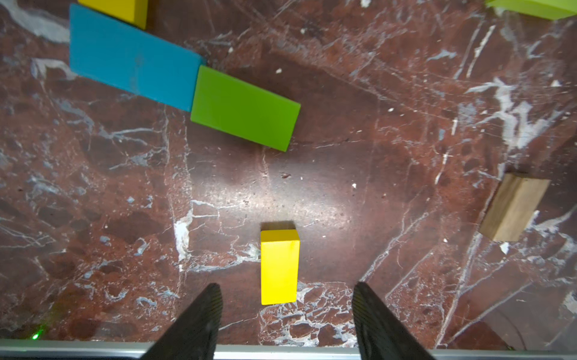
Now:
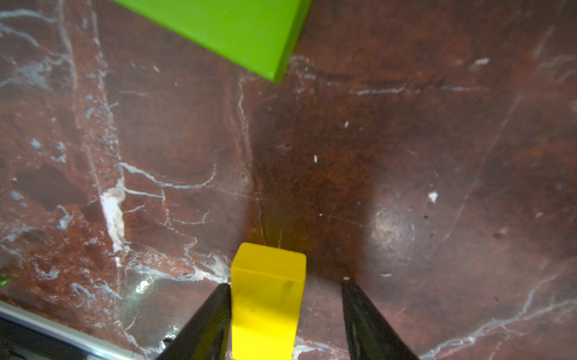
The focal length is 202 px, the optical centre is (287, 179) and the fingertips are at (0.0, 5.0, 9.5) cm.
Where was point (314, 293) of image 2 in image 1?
[308, 250]
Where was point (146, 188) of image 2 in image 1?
[207, 212]
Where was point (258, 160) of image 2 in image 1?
[273, 184]
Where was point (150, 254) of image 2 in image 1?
[206, 255]
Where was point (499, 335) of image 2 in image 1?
[397, 245]
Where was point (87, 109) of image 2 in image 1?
[173, 174]
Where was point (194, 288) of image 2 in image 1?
[236, 270]
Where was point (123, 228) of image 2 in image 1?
[188, 242]
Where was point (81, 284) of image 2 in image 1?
[146, 296]
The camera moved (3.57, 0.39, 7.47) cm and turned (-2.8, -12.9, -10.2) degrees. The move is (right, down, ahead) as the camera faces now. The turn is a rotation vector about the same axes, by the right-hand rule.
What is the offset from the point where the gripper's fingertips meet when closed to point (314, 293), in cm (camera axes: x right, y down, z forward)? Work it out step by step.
Match in image 1: (308, 250)
Lens distortion: small
With the camera's turn undone = (308, 250) rotated by (2.8, 12.9, 10.2) degrees = (342, 249)
Parallax in y = 249 - 293 = -44 px
Pixels from centre = 249 - 179 = 70 px
Depth = (focal length * move down - pixels from centre * move ahead) / parallax = (202 * 0.39 - 70 * 7.47) / (-44) = (78.78 - 522.9) / (-44) = -444.12 / (-44) = 10.1 cm
Right of the camera ~ 1.4 cm
Down from the camera ~ 5.4 cm
From the fingertips = (right, down, depth) - fingertips = (1.4, 5.4, 10.1) - (0.0, 5.0, 9.5) = (1.4, 0.4, 0.6) cm
Is that point where the fingertips would close? yes
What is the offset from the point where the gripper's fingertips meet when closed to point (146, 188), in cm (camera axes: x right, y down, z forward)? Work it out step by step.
Match in image 1: (207, 212)
Lens distortion: small
With the camera's turn undone = (207, 212) rotated by (2.8, 12.9, 10.2) degrees = (253, 190)
Parallax in x = 253 - 146 = 107 px
Pixels from centre = 253 - 287 = -34 px
Depth = (focal length * move right - pixels from centre * move ahead) / parallax = (202 * 3.57 - (-34) * 7.47) / 107 = (721.14 - (-253.98)) / 107 = 975.12 / 107 = 9.1 cm
Right of the camera = (x - centre x) * depth / focal length = (146 - 287) * 9.1 / 202 = -6.4 cm
Down from the camera = (y - centre y) * depth / focal length = (188 - 179) * 9.1 / 202 = 0.4 cm
From the fingertips = (right, down, depth) - fingertips = (-6.4, 0.4, 9.1) - (0.0, 5.0, 9.5) = (-6.4, -4.6, -0.4) cm
Is that point where the fingertips would close? no
